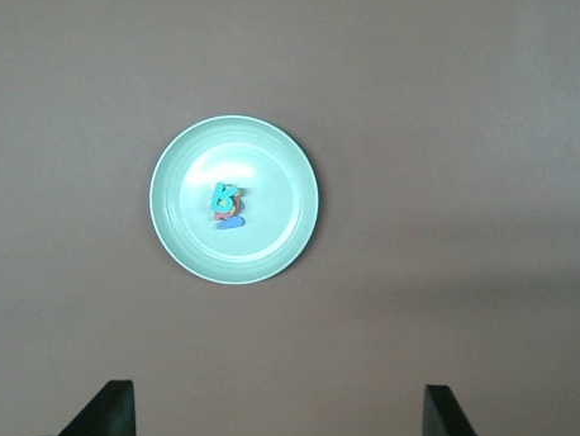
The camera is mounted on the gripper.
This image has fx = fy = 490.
| distance from camera to the spot at (x=214, y=435) (centimeters) | 63.4 |
| range the spot at (x=303, y=416) to the spot at (x=270, y=280) (centimeters) | 18.2 |
| the spot at (x=143, y=434) z distance from camera (centimeters) | 63.8 |
| viewer distance to the spot at (x=303, y=416) (centimeters) | 62.6 |
| the spot at (x=199, y=14) camera depth (centimeters) | 59.3 |
| distance between the spot at (x=214, y=435) and the spot at (x=248, y=69) (centimeters) | 46.4 |
